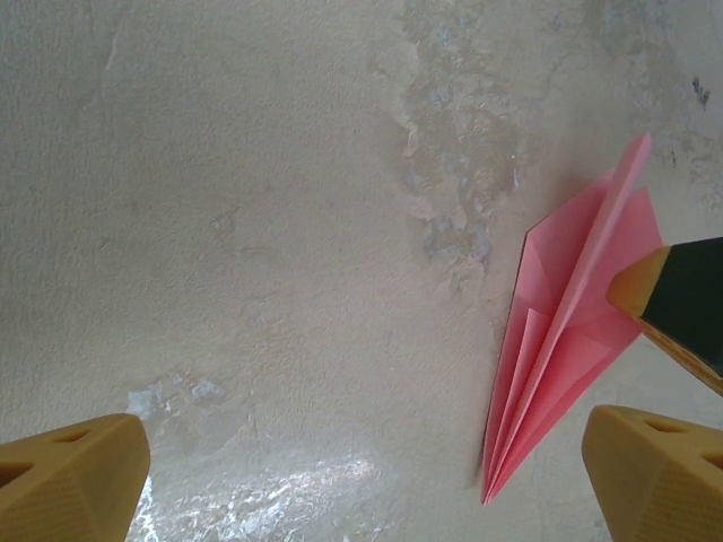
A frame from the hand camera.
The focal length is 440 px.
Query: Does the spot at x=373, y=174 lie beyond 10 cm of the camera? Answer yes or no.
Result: Yes
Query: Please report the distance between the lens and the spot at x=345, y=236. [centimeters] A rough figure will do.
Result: 17 cm
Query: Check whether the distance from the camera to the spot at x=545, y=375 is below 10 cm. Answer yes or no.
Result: No
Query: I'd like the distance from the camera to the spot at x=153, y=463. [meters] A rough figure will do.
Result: 0.14 m
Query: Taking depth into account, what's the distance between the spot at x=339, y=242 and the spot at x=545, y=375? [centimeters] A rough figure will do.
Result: 14 cm
